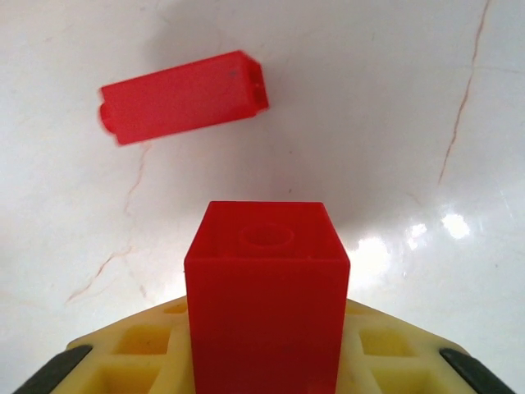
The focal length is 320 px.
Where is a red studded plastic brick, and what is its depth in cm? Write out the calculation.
Pixel: (267, 264)
Endpoints: (188, 297), (345, 297)
Span in the image = 345 − 188 = 157 px
Real span ≈ 3.0 cm
Depth = focal length × real span ÷ span in the image = 320 × 3.0 ÷ 157 = 6.1 cm
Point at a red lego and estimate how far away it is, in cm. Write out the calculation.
Pixel: (219, 89)
Endpoints: (175, 67), (189, 130)
Span in the image = √((189 − 175)² + (130 − 67)²) = 65 px
Real span ≈ 1.5 cm
Depth = focal length × real span ÷ span in the image = 320 × 1.5 ÷ 65 = 7.4 cm
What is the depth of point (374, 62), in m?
0.098
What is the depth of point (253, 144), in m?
0.111
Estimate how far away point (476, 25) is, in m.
0.092
